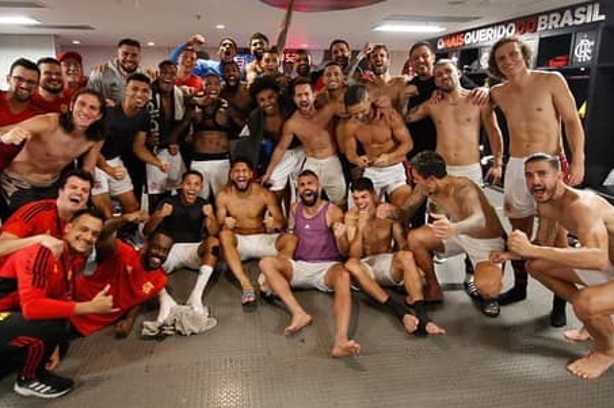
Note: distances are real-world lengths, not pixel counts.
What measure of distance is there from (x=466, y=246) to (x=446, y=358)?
30.7 inches

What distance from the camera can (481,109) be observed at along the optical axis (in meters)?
3.11

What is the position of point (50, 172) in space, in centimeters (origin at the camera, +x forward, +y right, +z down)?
(255, -170, -21)

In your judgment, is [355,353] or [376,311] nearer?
[355,353]

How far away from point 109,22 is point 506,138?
746 cm

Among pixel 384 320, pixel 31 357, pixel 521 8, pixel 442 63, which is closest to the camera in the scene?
pixel 31 357

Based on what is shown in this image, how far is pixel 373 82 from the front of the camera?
3.67 meters

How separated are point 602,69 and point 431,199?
13.2ft

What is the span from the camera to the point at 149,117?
3279 mm

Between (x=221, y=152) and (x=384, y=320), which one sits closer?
(x=384, y=320)

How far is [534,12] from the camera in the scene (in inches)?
248

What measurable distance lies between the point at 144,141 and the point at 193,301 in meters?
1.47

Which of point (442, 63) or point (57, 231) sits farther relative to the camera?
point (442, 63)

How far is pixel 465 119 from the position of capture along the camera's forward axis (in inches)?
122

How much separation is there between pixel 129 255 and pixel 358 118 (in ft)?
6.66

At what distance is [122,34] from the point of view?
879 cm

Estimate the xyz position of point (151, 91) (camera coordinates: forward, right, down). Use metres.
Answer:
(3.15, -1.28, -0.93)

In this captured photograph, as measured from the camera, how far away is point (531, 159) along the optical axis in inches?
83.8

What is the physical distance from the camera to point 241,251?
3.25m

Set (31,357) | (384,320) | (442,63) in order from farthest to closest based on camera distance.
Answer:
(442,63)
(384,320)
(31,357)

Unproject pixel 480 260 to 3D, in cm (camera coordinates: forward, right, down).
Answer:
(272, 113, 37)

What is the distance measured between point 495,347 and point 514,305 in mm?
622

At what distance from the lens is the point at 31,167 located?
8.11 feet
